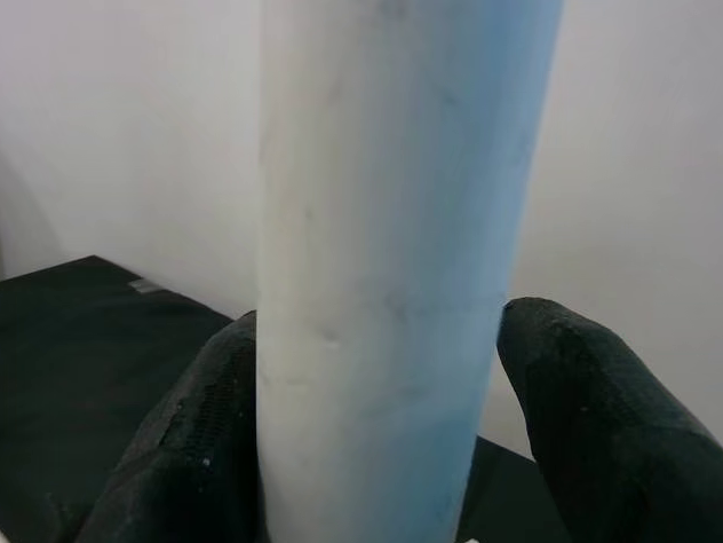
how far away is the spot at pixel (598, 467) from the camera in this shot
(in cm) 6.1 cm
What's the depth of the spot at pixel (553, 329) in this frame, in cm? 7.8 cm
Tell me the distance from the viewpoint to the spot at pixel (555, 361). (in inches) 2.9 in
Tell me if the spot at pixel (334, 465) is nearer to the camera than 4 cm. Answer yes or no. no
